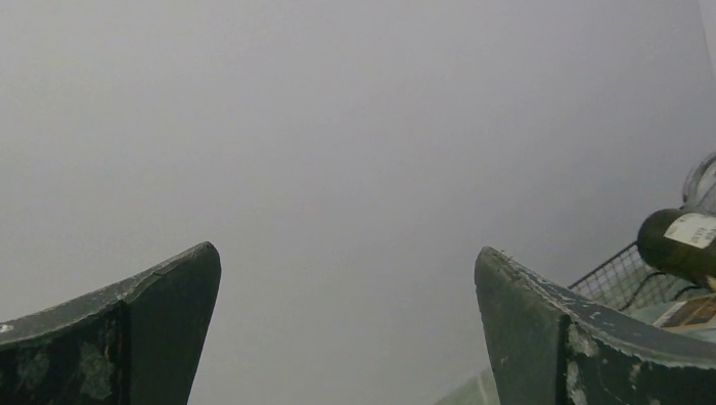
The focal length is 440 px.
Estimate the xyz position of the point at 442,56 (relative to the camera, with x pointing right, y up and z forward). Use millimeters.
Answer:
(104, 180, 542)

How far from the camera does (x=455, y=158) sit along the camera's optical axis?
0.575 metres

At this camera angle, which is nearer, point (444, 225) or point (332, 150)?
point (332, 150)

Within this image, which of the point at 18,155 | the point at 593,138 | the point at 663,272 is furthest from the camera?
the point at 593,138

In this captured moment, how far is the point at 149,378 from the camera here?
0.101 metres

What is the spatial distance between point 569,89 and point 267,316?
1.645ft

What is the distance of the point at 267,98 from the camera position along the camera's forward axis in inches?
19.84

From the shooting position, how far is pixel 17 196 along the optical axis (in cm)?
46.4

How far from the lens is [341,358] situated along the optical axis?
59.8cm

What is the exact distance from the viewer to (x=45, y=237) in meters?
0.480

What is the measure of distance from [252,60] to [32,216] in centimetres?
28.8

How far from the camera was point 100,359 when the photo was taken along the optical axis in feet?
0.268

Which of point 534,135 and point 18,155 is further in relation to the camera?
point 534,135

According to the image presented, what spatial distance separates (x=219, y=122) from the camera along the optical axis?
1.631 feet

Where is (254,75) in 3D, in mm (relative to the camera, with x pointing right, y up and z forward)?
(-116, 143, 495)

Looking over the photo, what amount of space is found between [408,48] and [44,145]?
1.356 ft

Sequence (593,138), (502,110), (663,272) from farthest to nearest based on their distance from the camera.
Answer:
(593,138) > (502,110) > (663,272)

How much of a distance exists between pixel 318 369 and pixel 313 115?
335mm

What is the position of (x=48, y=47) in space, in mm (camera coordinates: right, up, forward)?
(-309, 155, 440)

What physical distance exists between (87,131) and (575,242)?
651 mm

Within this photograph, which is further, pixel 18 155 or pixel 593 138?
pixel 593 138

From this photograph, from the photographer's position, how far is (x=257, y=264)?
1.781 feet

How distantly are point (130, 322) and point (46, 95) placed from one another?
0.467 metres
